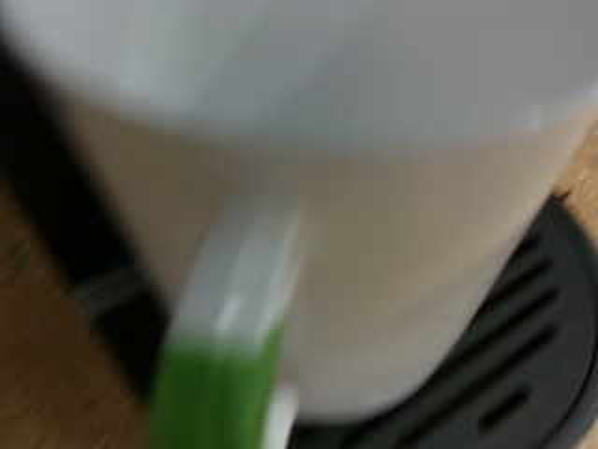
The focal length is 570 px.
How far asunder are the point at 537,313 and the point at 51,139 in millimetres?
113

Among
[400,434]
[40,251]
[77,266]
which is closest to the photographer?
[400,434]

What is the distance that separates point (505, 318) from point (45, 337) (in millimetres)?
118

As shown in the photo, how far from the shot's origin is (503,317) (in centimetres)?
13.0

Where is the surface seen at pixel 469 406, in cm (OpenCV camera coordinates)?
(3.3, 3.7, 11.7)

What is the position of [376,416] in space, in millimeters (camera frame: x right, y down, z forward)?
(14, 39, 115)

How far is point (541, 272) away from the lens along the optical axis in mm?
138

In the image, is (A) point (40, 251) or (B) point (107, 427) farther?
(A) point (40, 251)

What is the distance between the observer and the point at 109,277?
0.439 ft

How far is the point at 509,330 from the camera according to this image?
5.05 inches

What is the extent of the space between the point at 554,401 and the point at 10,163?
123 mm

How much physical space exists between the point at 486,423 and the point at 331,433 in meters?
0.031

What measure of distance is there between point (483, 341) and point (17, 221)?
142 millimetres

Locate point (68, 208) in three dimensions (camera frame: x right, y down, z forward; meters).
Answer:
(-0.057, -0.004, 0.138)

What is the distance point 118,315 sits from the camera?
0.128 metres

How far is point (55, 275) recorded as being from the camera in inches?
6.59

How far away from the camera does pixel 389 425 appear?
11.5cm

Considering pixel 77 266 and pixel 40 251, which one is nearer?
pixel 77 266

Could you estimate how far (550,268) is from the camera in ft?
0.455

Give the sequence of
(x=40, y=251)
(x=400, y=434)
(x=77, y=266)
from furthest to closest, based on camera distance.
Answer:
(x=40, y=251)
(x=77, y=266)
(x=400, y=434)

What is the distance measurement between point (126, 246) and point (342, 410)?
0.217 ft

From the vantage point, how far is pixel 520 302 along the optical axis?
133 mm

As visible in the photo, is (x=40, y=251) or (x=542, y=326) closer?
(x=542, y=326)
